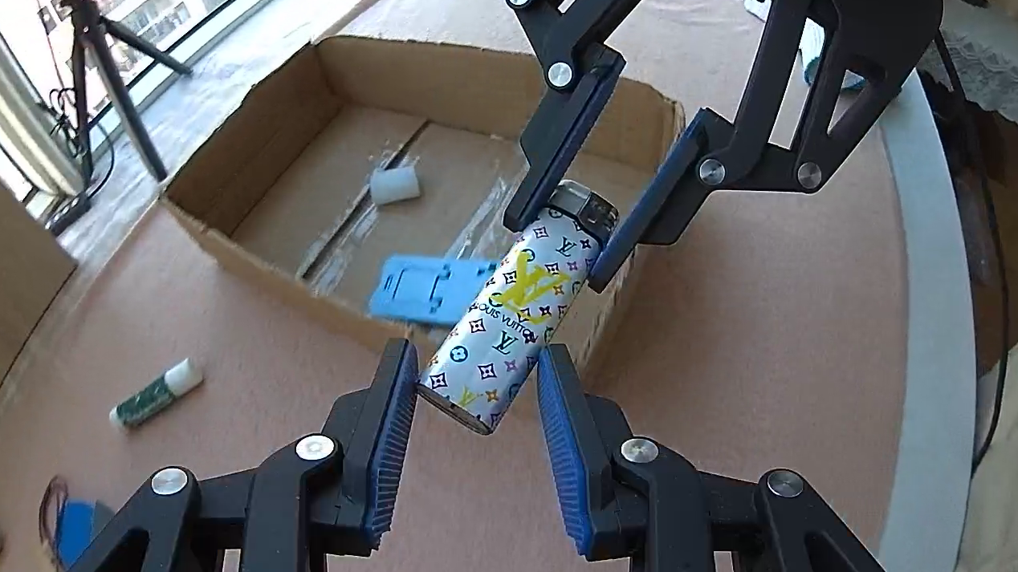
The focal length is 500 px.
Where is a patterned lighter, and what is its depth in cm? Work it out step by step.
Location: (485, 359)
Edges: (486, 282), (557, 326)
Apparent size = sqrt((557 - 486)^2 + (326 - 282)^2) = 84 px
Physical size: about 2.2 cm
Distance from the camera = focal length * physical size / apparent size = 500 * 2.2 / 84 = 13.1 cm
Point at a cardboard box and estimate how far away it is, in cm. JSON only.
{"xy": [271, 196], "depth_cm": 32.1}
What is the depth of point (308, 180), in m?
0.324
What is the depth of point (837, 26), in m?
0.092
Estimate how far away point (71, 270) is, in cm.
32.4
